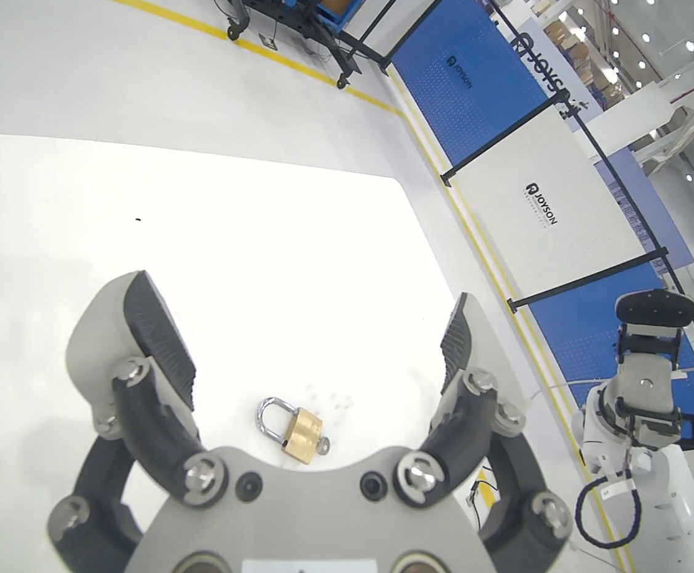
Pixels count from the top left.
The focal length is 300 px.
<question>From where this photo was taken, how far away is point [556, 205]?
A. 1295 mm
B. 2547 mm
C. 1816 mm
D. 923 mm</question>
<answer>B</answer>
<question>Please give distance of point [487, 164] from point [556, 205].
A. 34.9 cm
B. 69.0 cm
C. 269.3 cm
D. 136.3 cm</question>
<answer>B</answer>
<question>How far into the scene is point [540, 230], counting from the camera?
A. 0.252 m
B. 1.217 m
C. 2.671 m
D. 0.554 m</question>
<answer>C</answer>
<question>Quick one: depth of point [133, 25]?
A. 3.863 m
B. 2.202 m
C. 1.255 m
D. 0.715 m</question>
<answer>C</answer>
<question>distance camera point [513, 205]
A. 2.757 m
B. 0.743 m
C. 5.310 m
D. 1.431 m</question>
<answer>A</answer>
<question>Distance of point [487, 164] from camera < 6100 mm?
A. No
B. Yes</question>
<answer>B</answer>
